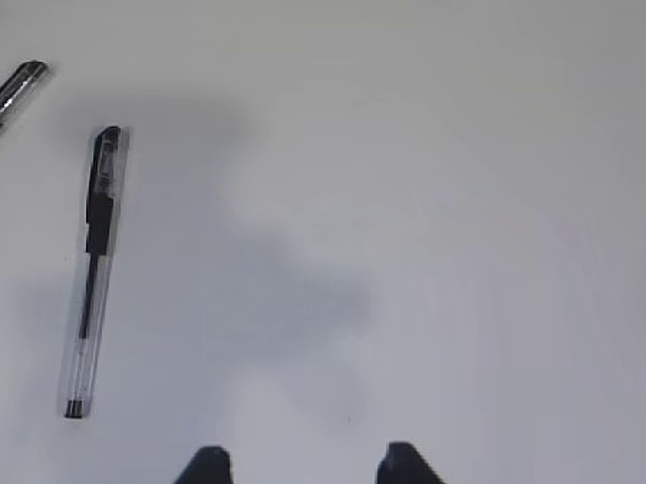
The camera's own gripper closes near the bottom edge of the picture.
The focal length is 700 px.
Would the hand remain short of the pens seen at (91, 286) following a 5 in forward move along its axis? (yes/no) yes
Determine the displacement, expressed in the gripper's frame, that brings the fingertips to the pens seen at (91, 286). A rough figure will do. 10 cm left, 6 cm down, 23 cm forward
